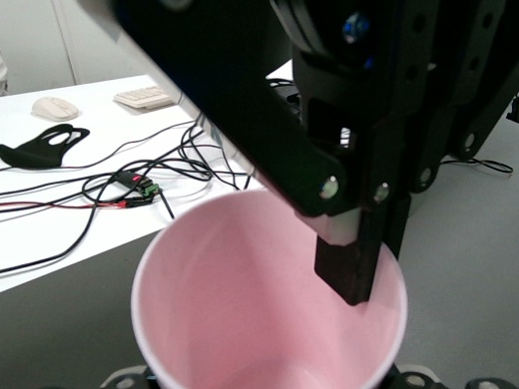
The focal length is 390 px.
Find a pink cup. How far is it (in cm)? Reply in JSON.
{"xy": [260, 357], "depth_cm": 17.1}
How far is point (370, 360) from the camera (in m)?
0.135
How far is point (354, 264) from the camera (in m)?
0.112
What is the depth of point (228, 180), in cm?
71.2
